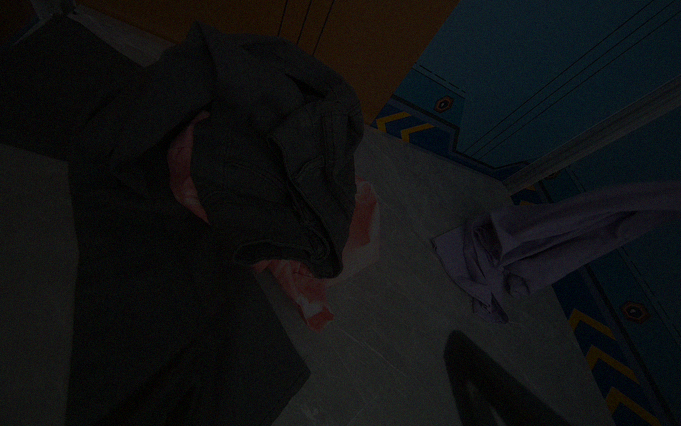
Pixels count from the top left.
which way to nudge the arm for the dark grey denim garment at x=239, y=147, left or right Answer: Left
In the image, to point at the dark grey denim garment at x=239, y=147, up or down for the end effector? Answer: Up
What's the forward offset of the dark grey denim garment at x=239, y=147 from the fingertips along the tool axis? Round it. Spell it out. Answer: Nineteen centimetres
